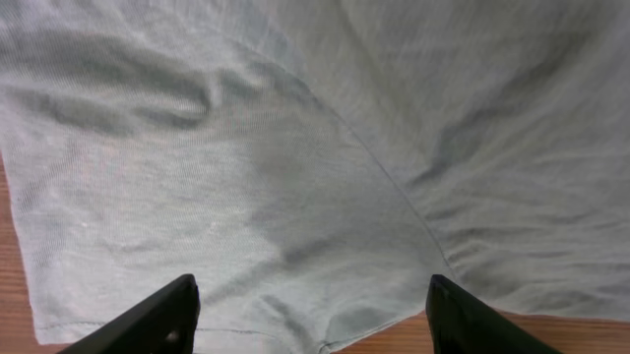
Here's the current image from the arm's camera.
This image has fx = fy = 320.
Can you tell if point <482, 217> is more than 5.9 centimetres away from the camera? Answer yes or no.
Yes.
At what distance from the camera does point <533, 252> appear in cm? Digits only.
16.4
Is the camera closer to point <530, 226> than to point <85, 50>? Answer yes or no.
No.
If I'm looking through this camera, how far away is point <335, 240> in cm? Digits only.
14.7
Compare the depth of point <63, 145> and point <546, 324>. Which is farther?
point <546, 324>
